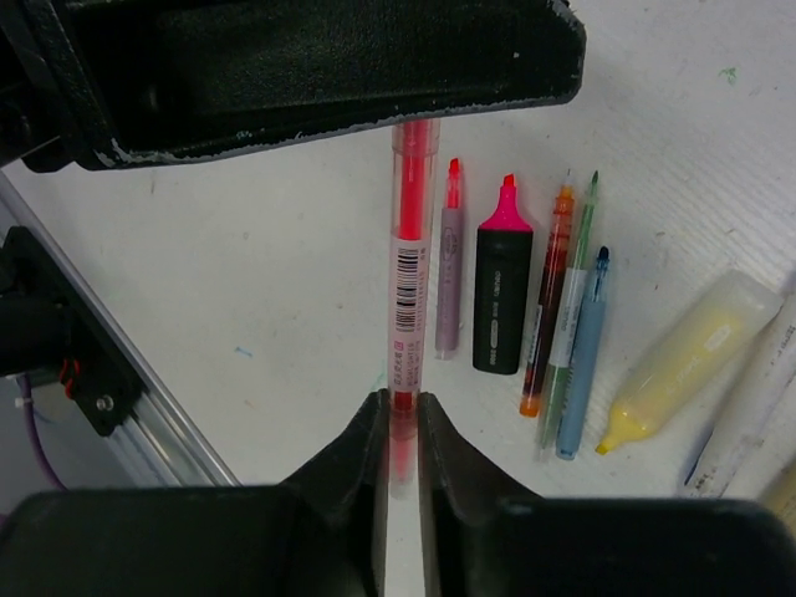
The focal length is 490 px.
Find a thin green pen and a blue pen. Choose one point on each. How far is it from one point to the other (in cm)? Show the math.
Thin green pen: at (554, 391), depth ≈ 24.1 cm
Blue pen: at (592, 307), depth ≈ 22.9 cm
Offset across the image ≈ 4.4 cm
Depth offset = 24.1 − 22.9 = 1.2 cm
Total distance = √(offset across the image² + depth offset²) = √(4.4² + 1.2²) = 4.6 cm
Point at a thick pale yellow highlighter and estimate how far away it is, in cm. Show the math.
Pixel: (739, 305)
Opposite edges: (596, 449), (759, 285)
Span in the image = √((759 − 596)² + (449 − 285)²) = 231 px
True span ≈ 10.1 cm
Depth = focal length × true span / span in the image = 490 × 10.1 / 231 = 21.4 cm
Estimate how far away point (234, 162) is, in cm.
32.2
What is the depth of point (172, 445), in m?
0.382
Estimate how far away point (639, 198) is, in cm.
22.1
